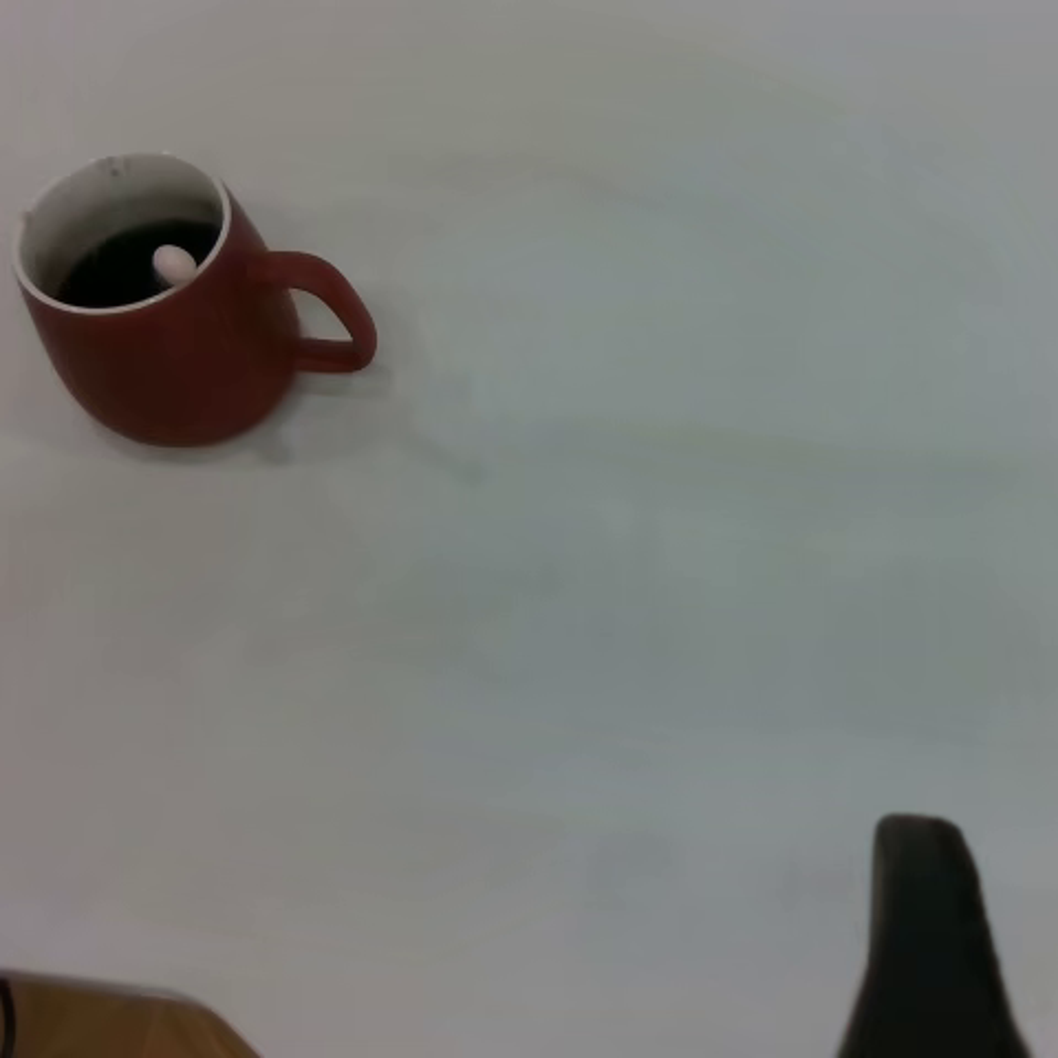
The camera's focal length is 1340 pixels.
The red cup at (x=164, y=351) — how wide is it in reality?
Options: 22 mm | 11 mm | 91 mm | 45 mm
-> 91 mm
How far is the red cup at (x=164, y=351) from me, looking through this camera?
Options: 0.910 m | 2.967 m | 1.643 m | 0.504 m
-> 0.504 m
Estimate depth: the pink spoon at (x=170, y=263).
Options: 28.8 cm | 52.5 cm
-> 52.5 cm
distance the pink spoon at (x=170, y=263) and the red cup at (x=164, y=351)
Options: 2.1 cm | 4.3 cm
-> 4.3 cm
